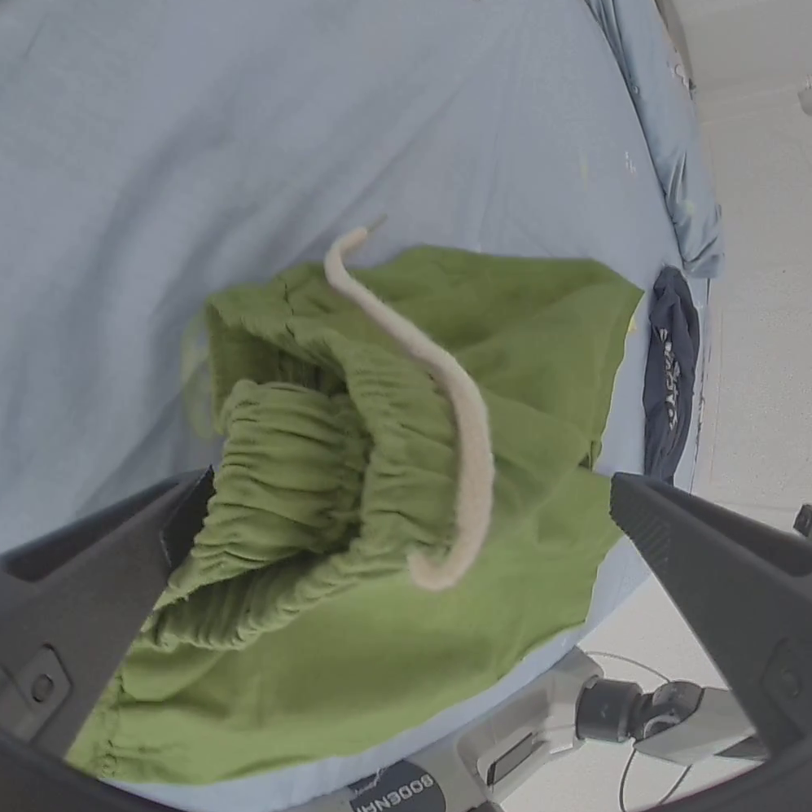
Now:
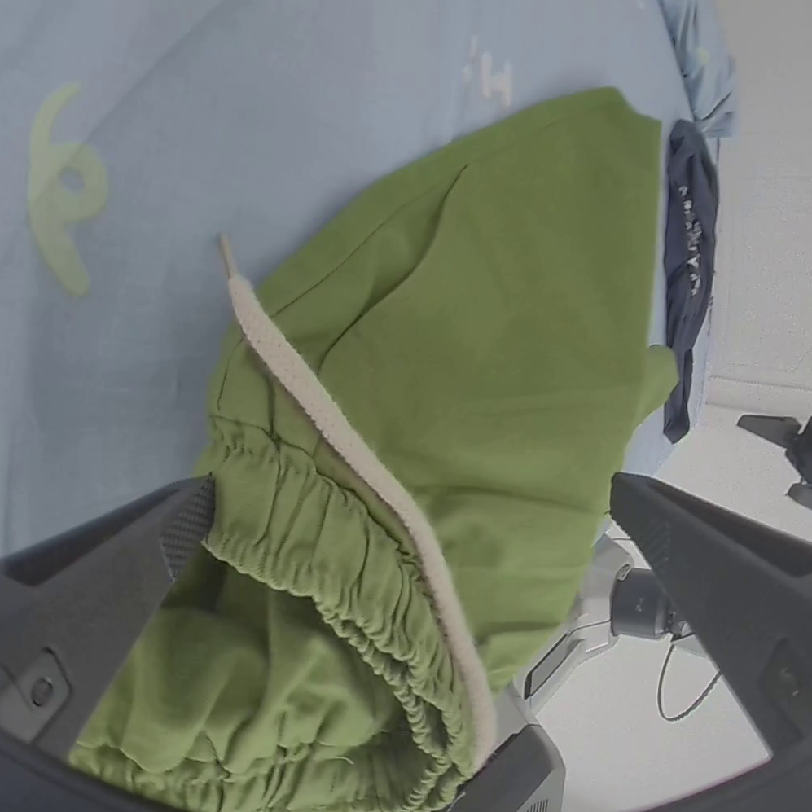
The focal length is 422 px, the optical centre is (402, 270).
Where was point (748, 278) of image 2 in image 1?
[735, 404]
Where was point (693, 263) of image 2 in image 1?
[671, 400]
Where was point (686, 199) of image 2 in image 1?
[666, 341]
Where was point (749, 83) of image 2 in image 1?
[740, 218]
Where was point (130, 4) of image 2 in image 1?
[257, 253]
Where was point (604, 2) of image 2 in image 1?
[596, 180]
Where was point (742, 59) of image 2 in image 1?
[734, 196]
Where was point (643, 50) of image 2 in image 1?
[631, 212]
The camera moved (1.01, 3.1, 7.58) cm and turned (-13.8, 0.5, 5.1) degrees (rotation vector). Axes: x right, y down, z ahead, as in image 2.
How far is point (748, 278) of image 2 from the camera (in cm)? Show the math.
Match in image 1: (735, 404)
Lens distortion: too large to triangulate
Depth by eye ≈ 90.4 cm
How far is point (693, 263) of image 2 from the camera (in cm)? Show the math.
Match in image 1: (671, 400)
Lens distortion: too large to triangulate
Depth by eye ≈ 50.6 cm
